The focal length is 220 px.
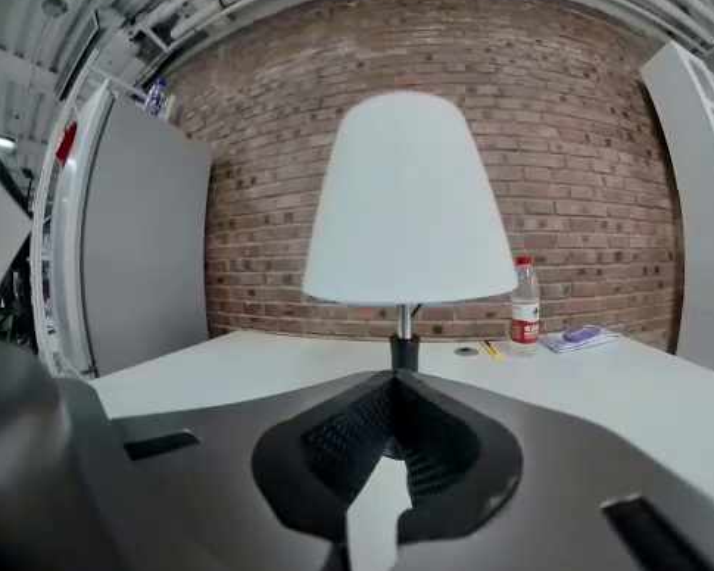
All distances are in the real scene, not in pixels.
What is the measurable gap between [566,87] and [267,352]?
141.7cm

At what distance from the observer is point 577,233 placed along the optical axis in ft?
1.704

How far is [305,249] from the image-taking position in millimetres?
803

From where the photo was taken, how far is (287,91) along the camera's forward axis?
30.35 inches

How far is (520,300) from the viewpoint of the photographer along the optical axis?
393 mm

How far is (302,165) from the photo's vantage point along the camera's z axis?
778 mm

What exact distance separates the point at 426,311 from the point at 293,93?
3.438 ft

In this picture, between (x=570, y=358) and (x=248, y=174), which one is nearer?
(x=570, y=358)

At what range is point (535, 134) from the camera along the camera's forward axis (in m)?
0.518

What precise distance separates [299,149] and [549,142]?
94.6cm

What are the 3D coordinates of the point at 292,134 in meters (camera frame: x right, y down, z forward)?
(-0.282, -0.596, 0.780)

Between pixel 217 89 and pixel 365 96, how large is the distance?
3.053 feet

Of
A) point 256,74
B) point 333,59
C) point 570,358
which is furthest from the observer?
point 256,74

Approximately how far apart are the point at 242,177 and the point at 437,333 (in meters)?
0.998

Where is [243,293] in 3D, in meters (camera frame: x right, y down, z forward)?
(-0.472, 0.039, 0.906)

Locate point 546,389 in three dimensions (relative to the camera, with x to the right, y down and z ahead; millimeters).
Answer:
(308, 187, 278)

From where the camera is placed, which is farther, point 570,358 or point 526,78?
point 526,78

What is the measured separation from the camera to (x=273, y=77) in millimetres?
787

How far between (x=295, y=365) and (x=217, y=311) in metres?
0.690

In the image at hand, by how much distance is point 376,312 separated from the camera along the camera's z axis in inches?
29.46

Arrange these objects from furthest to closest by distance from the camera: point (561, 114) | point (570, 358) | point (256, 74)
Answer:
point (256, 74) → point (561, 114) → point (570, 358)

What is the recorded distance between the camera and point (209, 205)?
93.1 centimetres

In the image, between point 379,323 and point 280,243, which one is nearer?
point 379,323
